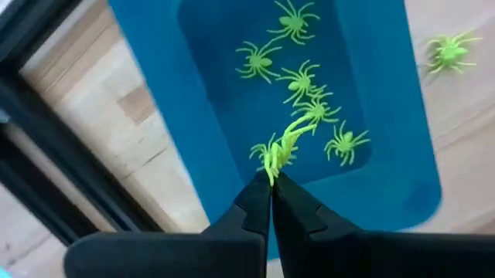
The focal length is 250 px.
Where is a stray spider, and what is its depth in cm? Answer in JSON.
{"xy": [448, 51], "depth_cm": 16.7}
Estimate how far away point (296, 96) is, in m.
0.184
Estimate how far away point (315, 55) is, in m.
0.175
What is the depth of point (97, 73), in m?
0.195
